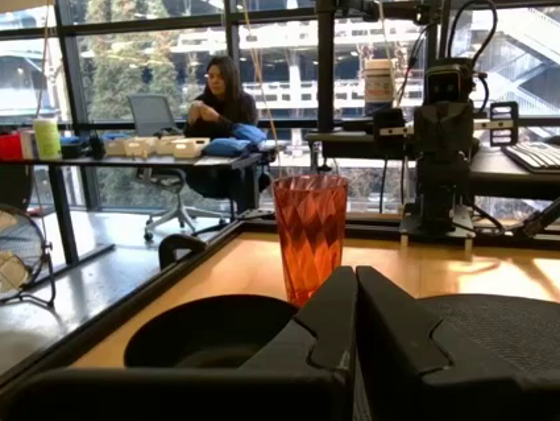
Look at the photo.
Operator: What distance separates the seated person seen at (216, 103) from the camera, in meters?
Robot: ~2.900 meters
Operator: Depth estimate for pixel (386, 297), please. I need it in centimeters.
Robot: ~8.2 centimeters
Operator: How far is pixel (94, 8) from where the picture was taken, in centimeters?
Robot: ~371.3 centimeters
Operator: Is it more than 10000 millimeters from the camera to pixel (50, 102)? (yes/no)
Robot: No
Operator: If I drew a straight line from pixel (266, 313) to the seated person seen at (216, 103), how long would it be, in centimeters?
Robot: ~263.2 centimeters
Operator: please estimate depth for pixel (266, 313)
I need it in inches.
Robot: ~17.0 inches
